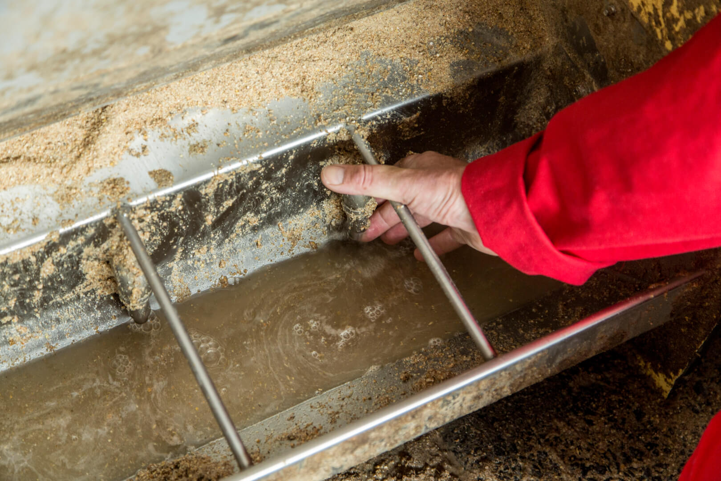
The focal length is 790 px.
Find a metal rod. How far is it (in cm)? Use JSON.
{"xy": [184, 342], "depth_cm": 64.1}
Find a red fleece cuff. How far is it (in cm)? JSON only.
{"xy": [516, 216], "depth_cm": 64.9}
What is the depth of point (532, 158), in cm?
65.4
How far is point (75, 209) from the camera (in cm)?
67.6
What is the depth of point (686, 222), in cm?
59.9
